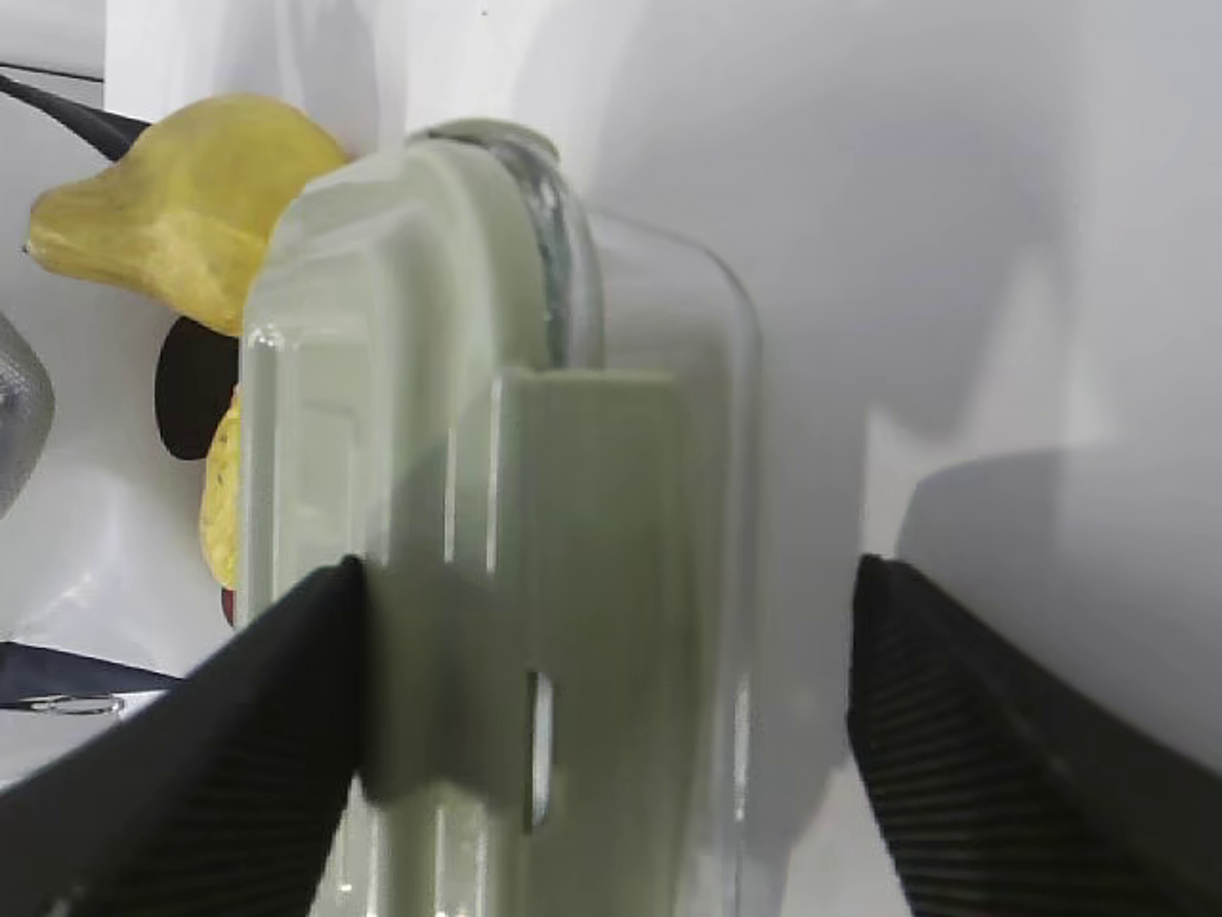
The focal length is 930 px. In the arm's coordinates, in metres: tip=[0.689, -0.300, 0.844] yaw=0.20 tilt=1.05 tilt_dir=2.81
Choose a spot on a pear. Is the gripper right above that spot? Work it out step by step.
Pear: pixel (176, 220)
Where the gripper would land: (606, 620)
Gap right in the image ~ -0.196 m
Gap up in the image ~ 0.090 m
Image right, in the arm's axes = (cos(yaw), sin(yaw)) = (cos(0.20), sin(0.20)) = (0.980, 0.199)
Image up, in the arm's axes = (-sin(yaw), cos(yaw)) = (-0.199, 0.980)
Move = gap right * image right + gap up * image up = -0.196 * (0.980, 0.199) + 0.090 * (-0.199, 0.980) = (-0.210, 0.049) m
Goal = tip + move = (0.689, -0.300) + (-0.210, 0.049) = (0.479, -0.251) m
Distance to move = sqrt((-0.210)**2 + 0.049**2) = 0.216 m
Lined up (within 0.02 m)? 0.216 >= 0.02, so no
